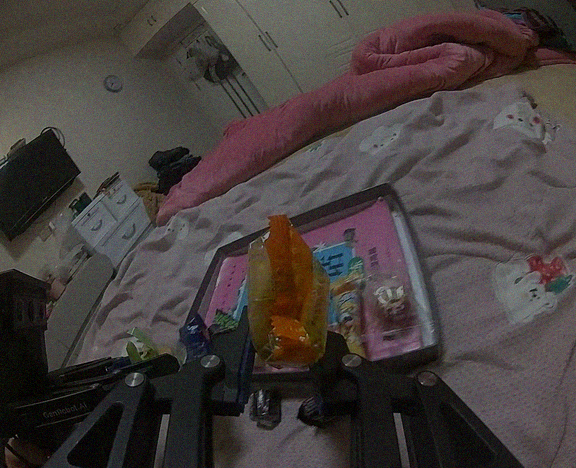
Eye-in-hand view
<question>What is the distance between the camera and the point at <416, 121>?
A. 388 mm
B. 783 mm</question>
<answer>A.</answer>
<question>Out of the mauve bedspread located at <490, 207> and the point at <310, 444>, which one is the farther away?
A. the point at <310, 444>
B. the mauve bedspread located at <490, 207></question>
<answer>B.</answer>
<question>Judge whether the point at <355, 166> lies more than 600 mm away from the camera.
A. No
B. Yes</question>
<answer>A.</answer>
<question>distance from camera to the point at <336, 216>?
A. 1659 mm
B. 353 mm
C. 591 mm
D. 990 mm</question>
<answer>B.</answer>
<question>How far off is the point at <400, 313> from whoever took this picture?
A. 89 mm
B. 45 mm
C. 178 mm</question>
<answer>C.</answer>
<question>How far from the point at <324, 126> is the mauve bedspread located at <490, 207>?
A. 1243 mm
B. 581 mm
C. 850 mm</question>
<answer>B.</answer>
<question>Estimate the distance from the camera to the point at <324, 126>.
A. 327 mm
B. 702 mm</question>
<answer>B.</answer>
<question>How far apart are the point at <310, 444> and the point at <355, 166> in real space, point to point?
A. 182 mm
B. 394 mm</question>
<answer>B.</answer>
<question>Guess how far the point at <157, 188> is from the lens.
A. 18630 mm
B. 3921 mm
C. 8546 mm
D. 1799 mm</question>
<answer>D.</answer>
